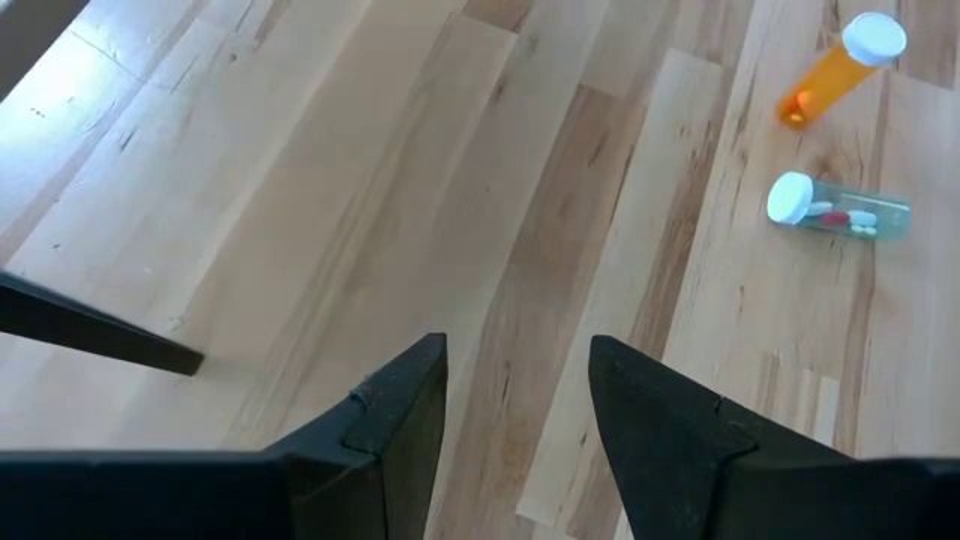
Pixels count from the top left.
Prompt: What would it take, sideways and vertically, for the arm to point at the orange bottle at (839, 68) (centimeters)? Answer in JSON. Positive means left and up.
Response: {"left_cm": -16.9, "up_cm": 7.0}

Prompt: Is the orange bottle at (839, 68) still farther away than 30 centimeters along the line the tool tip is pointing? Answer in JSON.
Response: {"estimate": false}

